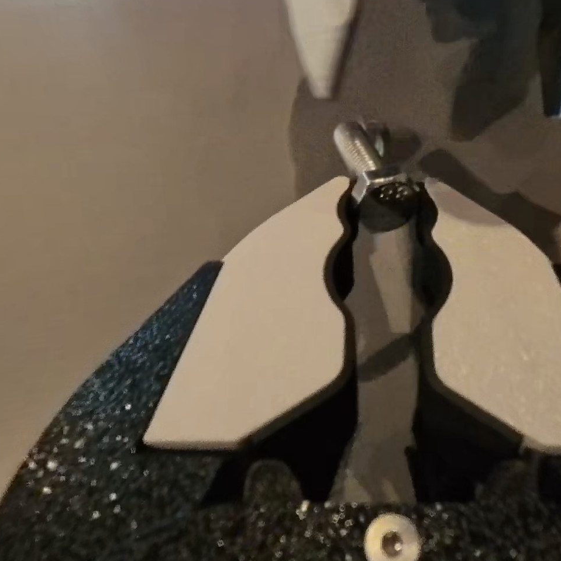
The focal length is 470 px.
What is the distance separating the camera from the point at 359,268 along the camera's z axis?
15.9 centimetres

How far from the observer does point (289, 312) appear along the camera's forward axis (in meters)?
0.087

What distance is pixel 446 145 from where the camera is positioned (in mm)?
161

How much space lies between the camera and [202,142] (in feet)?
0.635

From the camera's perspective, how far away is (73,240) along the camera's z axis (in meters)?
0.196

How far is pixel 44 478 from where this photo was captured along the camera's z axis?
7.1 cm

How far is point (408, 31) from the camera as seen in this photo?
18.1 centimetres

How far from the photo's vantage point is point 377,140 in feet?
0.550

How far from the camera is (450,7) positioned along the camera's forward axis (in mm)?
178
